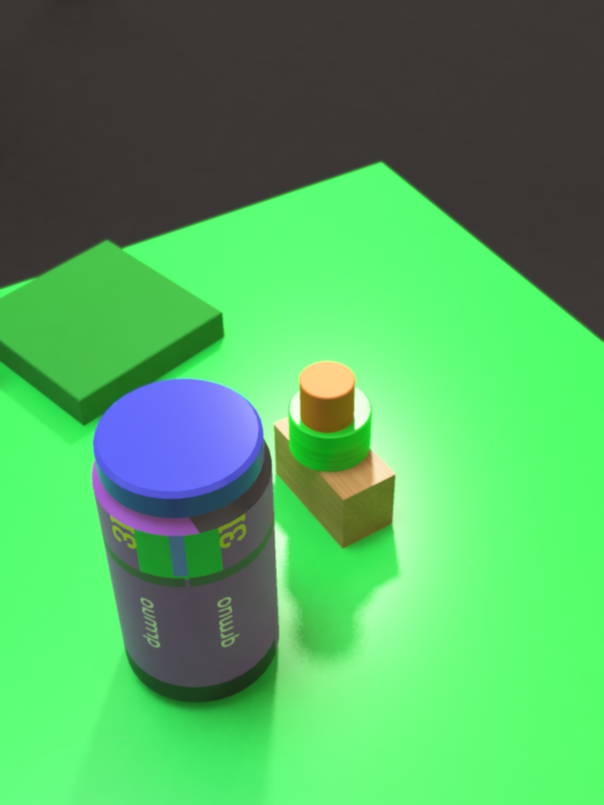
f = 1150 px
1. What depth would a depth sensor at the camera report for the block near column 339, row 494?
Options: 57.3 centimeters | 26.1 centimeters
57.3 centimeters
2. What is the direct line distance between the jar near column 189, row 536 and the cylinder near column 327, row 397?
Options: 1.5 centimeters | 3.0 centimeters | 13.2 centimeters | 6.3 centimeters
13.2 centimeters
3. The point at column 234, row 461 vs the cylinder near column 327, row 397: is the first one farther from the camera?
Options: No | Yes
No
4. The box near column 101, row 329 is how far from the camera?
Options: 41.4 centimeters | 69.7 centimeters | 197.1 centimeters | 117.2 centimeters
69.7 centimeters
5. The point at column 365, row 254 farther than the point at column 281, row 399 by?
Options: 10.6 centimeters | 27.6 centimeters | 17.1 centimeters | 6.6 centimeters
10.6 centimeters
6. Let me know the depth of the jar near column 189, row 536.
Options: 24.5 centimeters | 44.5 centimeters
44.5 centimeters
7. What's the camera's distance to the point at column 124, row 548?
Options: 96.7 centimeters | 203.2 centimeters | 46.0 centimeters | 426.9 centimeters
46.0 centimeters
